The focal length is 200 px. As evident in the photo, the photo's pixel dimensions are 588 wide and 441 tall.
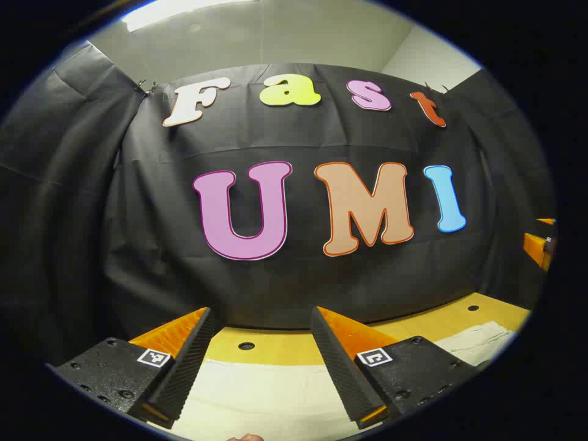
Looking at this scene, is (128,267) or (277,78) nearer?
(128,267)

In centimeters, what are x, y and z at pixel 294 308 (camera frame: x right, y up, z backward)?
(1.2, -31.5, -56.7)

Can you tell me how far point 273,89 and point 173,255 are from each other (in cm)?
83.6

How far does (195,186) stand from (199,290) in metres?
0.391

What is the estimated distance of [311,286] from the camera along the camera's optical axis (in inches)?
22.27

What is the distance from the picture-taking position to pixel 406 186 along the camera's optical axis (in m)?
0.616

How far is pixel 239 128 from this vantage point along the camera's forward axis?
612mm

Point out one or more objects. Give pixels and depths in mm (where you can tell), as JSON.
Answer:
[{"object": "table", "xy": [275, 345], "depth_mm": 487}, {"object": "cream trousers", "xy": [264, 391]}]

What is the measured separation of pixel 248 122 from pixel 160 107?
0.504m

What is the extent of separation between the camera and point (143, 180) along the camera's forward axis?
542 millimetres

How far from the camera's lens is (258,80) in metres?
0.670

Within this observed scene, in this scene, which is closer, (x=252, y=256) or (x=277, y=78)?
(x=252, y=256)

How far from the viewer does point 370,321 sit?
56.1cm

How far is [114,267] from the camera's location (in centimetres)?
48.0

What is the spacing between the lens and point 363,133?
25.23 inches

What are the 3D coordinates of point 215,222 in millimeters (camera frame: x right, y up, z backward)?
(-234, -5, -556)

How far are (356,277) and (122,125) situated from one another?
1218 millimetres
